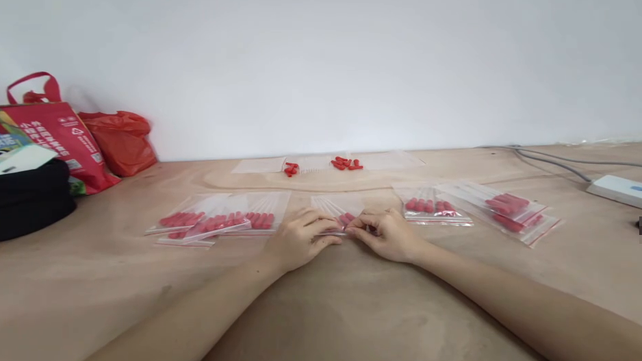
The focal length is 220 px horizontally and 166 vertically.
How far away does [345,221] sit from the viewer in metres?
0.389

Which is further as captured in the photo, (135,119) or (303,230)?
(135,119)

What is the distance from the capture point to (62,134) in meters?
0.449

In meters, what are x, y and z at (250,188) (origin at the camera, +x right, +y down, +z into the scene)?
(-0.164, 0.022, 0.501)

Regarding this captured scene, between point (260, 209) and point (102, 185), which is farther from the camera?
point (102, 185)

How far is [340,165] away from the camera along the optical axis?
22.38 inches

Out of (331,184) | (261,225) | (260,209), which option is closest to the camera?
(261,225)

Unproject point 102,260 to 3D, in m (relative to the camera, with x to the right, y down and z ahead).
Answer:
(-0.338, 0.161, 0.347)

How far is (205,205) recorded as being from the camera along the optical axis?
1.442 feet

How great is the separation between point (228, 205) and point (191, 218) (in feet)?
0.221

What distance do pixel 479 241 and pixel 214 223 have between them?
40.9 centimetres

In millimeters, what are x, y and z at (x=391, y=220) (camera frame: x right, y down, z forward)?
(94, 70, 309)

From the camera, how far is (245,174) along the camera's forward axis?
566 millimetres

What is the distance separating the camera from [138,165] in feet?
2.033

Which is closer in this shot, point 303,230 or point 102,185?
point 303,230

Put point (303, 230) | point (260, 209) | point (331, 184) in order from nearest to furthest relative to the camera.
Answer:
point (303, 230) < point (260, 209) < point (331, 184)

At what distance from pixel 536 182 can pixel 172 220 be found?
0.726 m

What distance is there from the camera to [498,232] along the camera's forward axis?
1.157 ft

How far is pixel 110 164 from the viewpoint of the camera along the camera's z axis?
55.5 centimetres

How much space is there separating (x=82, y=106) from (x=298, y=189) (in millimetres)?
716

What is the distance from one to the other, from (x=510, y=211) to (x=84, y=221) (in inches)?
30.56

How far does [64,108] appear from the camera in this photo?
1.427ft

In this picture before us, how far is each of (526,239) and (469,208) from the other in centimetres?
8.3
